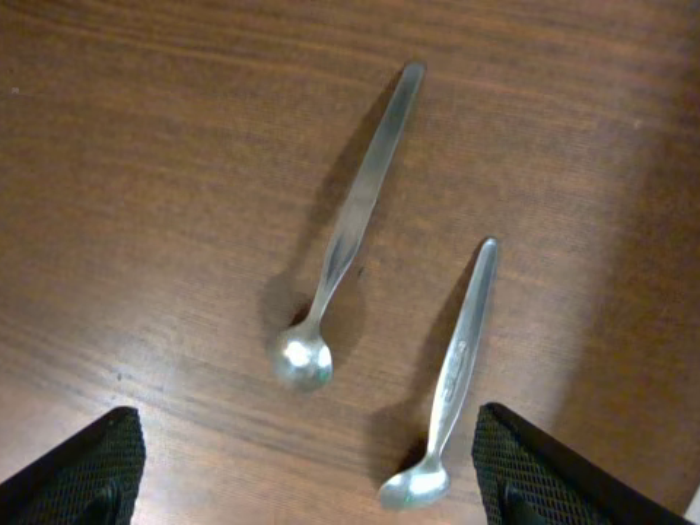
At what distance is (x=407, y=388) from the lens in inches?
7.88

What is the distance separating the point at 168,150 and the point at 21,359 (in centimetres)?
13.8

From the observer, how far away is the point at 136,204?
191 mm

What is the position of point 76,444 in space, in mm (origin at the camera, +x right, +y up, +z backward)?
(-43, -29, -71)

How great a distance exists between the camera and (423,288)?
0.186 m

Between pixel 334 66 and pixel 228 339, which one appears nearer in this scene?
pixel 334 66

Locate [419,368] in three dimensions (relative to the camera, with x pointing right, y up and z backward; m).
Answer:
(0.028, -0.043, -0.197)

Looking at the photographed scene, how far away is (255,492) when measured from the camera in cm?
22.7

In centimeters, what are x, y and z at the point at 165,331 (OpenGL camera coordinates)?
(-8.3, -3.1, -20.7)

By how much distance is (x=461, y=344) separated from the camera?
0.190 metres

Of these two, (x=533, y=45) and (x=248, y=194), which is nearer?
(x=533, y=45)

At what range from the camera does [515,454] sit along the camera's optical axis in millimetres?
79

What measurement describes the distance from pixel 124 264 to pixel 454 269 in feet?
0.455

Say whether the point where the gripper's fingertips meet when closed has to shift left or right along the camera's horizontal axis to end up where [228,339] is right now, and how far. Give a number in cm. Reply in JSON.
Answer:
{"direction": "left", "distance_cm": 4.5}

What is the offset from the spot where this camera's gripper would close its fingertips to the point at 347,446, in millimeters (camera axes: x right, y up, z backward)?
(7, -49, -118)

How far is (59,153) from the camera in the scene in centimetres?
18.9

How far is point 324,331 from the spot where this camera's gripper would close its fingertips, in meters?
0.103

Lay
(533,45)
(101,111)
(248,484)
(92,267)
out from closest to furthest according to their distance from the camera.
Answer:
(533,45) → (101,111) → (92,267) → (248,484)

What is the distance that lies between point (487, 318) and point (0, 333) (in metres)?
0.229

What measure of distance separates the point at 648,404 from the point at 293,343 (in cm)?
13.9

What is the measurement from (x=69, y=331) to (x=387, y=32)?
0.191 m

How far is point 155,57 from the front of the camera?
0.173m

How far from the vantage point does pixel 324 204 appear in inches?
7.15

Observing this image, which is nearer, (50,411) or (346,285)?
(346,285)

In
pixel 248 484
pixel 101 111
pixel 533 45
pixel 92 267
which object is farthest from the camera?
pixel 248 484

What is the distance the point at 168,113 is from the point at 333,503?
0.619 feet

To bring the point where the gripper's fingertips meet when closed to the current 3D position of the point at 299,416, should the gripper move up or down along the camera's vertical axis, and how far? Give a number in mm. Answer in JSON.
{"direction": "down", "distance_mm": 35}
